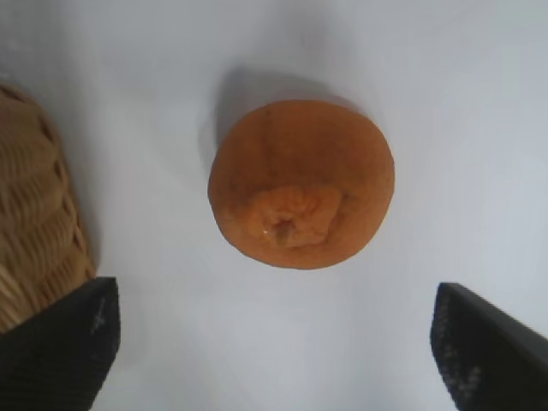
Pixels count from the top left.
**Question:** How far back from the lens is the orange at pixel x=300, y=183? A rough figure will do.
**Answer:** Around 17 cm

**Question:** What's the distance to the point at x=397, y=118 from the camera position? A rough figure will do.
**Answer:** Around 22 cm

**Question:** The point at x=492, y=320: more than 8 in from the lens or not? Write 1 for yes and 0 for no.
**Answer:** 0

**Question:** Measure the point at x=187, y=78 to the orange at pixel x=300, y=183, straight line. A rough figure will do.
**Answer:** Around 9 cm

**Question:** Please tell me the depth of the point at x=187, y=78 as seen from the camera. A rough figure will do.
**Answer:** Around 22 cm

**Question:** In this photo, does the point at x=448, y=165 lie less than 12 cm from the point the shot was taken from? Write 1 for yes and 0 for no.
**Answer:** 0

